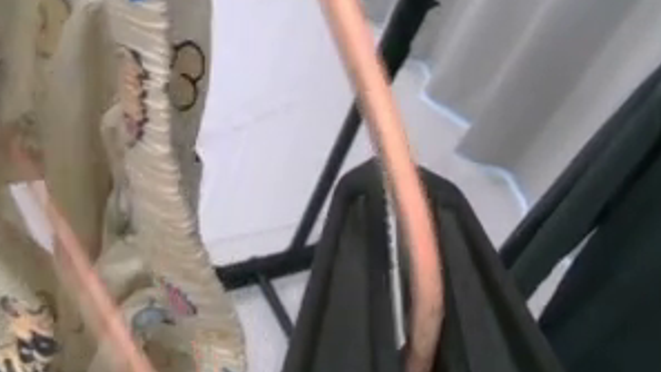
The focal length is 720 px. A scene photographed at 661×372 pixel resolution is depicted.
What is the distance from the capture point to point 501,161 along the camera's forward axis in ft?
5.44

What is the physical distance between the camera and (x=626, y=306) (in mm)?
626

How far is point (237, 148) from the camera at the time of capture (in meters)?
1.49

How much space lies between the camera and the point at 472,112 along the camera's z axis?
5.669ft

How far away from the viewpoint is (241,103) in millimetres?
1591

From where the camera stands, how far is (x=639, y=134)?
1.713 feet

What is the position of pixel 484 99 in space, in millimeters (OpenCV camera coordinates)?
(342, -194, 1611)

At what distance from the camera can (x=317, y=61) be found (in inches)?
69.82

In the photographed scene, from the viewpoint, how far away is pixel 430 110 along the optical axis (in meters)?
1.78

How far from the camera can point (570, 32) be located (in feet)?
4.68
